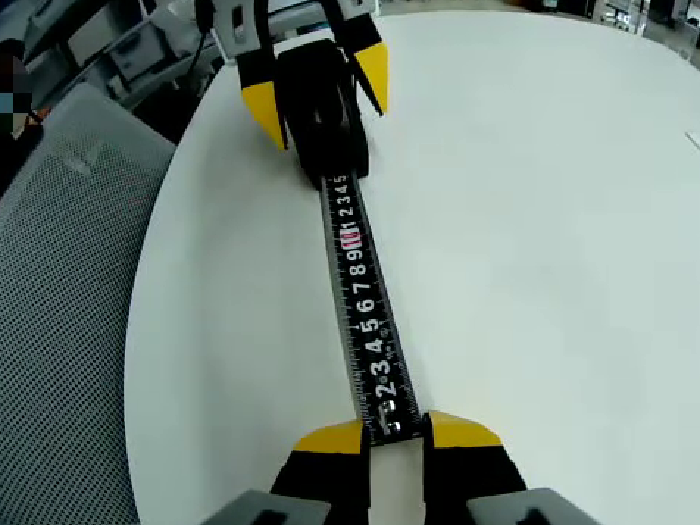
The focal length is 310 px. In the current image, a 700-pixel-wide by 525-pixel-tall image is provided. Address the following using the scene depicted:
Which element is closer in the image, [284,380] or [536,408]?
[536,408]

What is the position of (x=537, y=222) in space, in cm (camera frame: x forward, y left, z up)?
(15.7, -10.8, 2.4)

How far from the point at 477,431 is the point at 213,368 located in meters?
0.138

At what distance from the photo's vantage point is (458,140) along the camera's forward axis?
207mm

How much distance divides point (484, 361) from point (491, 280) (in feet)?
0.140

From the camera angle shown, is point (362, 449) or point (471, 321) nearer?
point (362, 449)

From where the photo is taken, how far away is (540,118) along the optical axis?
0.207m

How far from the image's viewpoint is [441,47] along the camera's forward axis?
0.312 metres

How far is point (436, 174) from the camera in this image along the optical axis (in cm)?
19.2

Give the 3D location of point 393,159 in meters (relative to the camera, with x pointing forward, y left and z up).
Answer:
(0.207, -0.029, 0.072)

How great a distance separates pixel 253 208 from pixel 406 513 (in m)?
0.204

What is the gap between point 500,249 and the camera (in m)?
0.154

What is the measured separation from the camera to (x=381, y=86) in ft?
0.571

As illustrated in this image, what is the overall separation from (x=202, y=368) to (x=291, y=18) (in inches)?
40.39

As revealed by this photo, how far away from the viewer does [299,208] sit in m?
0.201

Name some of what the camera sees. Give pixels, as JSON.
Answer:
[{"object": "grey mesh chair", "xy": [43, 336]}]

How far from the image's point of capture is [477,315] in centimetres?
13.9

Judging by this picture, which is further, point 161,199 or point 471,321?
point 161,199
